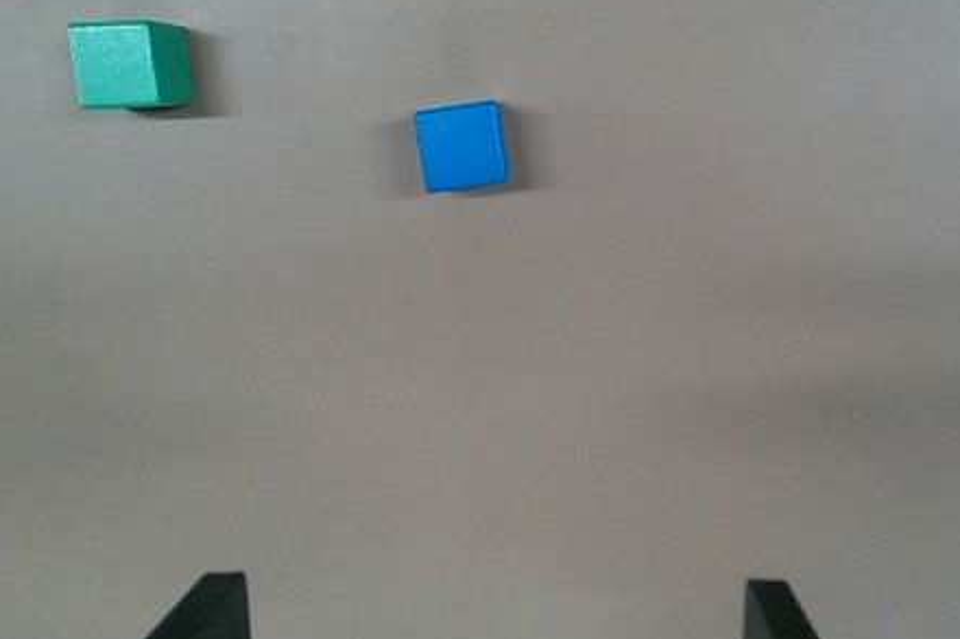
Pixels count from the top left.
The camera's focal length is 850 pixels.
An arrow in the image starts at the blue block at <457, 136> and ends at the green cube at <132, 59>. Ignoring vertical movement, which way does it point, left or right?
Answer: left
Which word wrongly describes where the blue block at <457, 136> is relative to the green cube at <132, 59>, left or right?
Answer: left
